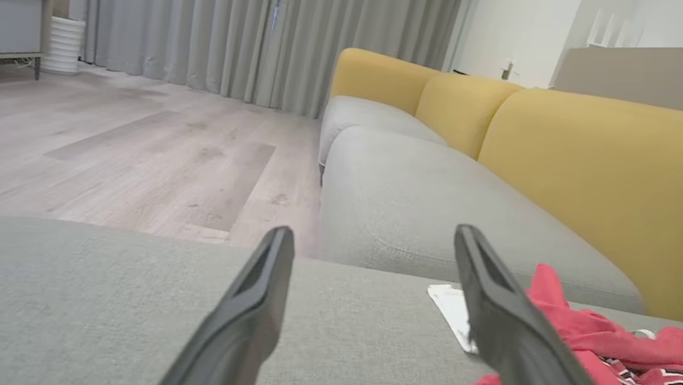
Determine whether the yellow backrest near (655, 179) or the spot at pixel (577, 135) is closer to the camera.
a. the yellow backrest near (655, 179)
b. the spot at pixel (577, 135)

a

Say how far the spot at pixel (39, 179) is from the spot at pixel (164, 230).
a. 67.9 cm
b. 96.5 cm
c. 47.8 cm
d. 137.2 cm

c

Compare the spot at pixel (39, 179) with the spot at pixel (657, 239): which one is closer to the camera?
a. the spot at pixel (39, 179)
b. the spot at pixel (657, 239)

b

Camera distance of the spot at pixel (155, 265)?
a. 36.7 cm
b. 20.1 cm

a

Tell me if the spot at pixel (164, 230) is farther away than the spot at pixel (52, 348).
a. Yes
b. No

a

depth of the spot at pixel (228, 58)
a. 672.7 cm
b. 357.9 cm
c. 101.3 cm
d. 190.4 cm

b

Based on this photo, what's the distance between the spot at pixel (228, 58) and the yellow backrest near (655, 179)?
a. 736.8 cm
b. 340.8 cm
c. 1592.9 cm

b

